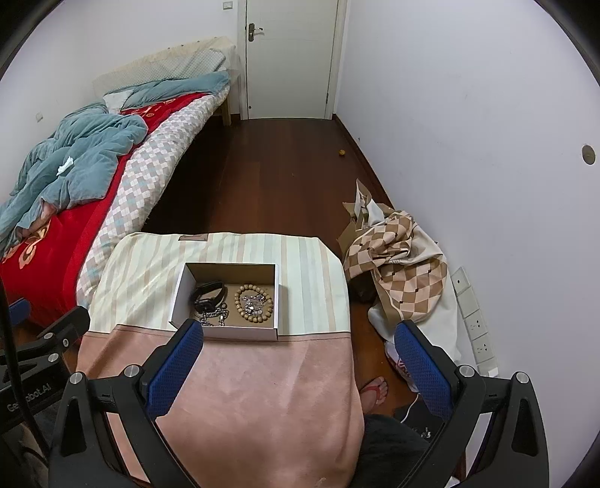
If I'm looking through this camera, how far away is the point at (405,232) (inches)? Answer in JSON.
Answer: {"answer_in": 29.2}
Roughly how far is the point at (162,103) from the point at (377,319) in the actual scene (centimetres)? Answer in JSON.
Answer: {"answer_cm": 182.7}
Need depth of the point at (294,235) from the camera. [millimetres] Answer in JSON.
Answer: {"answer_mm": 1127}
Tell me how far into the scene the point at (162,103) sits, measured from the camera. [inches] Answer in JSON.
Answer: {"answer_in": 45.0}
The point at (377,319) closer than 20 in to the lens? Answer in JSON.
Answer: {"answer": false}
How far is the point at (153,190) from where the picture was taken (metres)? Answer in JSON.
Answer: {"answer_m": 0.638}
